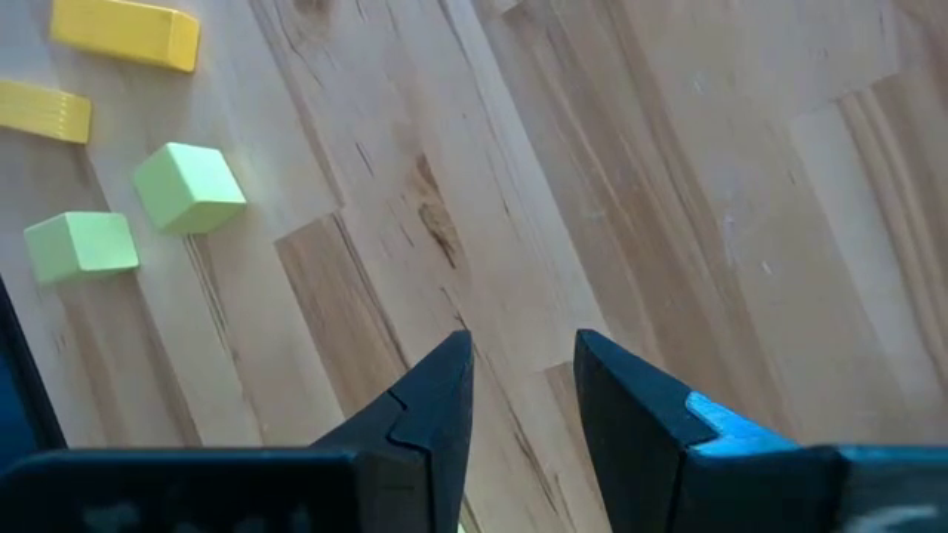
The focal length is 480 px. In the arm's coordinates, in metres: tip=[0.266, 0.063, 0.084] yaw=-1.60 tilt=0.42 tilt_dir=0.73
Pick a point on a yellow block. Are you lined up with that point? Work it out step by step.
Yellow block: pixel (45, 111)
Where the gripper would land: (575, 302)
Error right in the image ~ -0.266 m
Error up in the image ~ 0.089 m
Image right, in the arm's axes = (cos(yaw), sin(yaw)) = (cos(-1.60), sin(-1.60)) = (-0.029, -1.000)
Image up, in the arm's axes = (-sin(yaw), cos(yaw)) = (1.000, -0.029)
Move = error right * image right + error up * image up = -0.266 * (-0.029, -1.000) + 0.089 * (1.000, -0.029) = (0.097, 0.263) m
New position = tip + move = (0.266, 0.063) + (0.097, 0.263) = (0.363, 0.326) m
Distance to move = sqrt(0.097**2 + 0.263**2) = 0.280 m
Lined up (within 0.02 m)? 0.280 >= 0.02, so no
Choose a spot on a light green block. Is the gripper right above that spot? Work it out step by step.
Light green block: pixel (185, 184)
Where the gripper would land: (575, 302)
Error right in the image ~ -0.163 m
Error up in the image ~ 0.048 m
Image right, in the arm's axes = (cos(yaw), sin(yaw)) = (cos(-1.60), sin(-1.60)) = (-0.029, -1.000)
Image up, in the arm's axes = (-sin(yaw), cos(yaw)) = (1.000, -0.029)
Move = error right * image right + error up * image up = -0.163 * (-0.029, -1.000) + 0.048 * (1.000, -0.029) = (0.053, 0.162) m
New position = tip + move = (0.266, 0.063) + (0.053, 0.162) = (0.319, 0.225) m
Distance to move = sqrt(0.053**2 + 0.162**2) = 0.170 m
Lined up (within 0.02 m)? 0.170 >= 0.02, so no
